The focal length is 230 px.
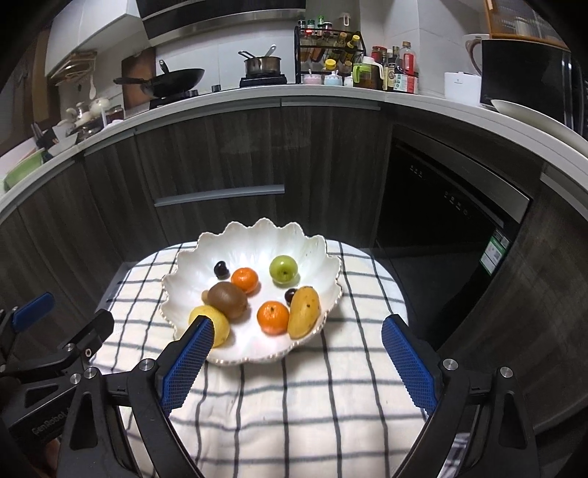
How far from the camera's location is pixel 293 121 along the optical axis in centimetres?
69.5

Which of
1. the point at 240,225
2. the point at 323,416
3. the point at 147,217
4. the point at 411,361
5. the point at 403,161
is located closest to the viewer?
the point at 411,361

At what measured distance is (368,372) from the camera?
0.272m

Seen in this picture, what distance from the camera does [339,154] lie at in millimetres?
785

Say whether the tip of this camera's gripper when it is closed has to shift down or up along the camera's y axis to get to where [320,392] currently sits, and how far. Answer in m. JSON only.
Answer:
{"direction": "down", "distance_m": 0.145}

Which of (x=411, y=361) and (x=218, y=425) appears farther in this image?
(x=218, y=425)

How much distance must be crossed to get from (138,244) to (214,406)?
106.4cm

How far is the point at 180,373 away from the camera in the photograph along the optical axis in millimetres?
71

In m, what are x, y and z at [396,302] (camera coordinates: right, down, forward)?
(0.174, 0.085, 0.365)

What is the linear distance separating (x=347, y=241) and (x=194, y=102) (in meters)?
0.885

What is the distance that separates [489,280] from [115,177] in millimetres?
1321

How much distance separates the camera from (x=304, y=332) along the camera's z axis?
287mm

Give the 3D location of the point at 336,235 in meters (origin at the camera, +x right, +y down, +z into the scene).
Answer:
(0.179, -0.086, 1.030)

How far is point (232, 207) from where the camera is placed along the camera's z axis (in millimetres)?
899

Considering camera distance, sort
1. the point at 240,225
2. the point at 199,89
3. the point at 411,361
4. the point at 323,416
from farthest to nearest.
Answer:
1. the point at 199,89
2. the point at 240,225
3. the point at 323,416
4. the point at 411,361

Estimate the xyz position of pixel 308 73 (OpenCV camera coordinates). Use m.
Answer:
(0.050, -0.836, 0.804)

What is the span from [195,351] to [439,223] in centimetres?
60.9

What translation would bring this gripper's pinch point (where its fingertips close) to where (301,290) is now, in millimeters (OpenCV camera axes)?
(5, 15, 189)

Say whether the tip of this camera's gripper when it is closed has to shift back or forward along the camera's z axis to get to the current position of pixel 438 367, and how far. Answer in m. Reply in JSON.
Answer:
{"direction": "back", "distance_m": 0.063}

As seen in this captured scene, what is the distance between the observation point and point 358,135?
2.409ft

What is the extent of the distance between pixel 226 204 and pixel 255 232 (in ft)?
1.719

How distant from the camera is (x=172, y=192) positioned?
0.829 metres

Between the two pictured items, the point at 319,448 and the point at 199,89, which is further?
the point at 199,89

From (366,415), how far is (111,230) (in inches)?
51.30

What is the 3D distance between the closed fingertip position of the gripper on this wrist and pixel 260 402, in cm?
20.1

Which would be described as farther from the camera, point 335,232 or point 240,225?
point 335,232

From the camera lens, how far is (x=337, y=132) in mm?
728
